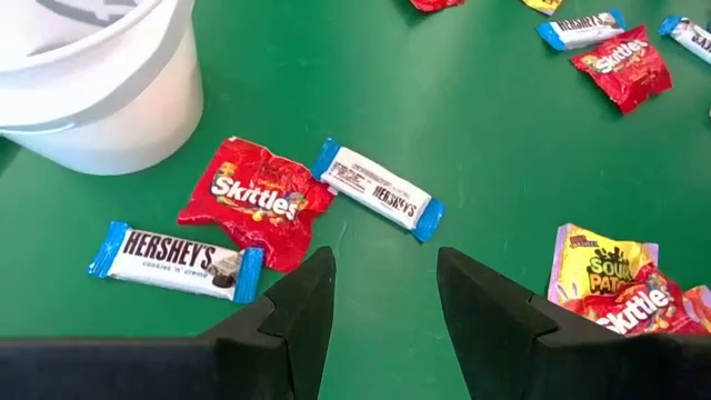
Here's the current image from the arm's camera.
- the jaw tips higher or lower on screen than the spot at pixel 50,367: Higher.
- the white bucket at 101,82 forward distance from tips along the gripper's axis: 5.8 cm.
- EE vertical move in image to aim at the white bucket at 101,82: Up.
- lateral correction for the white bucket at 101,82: Left.
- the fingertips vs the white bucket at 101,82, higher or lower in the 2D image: Lower.
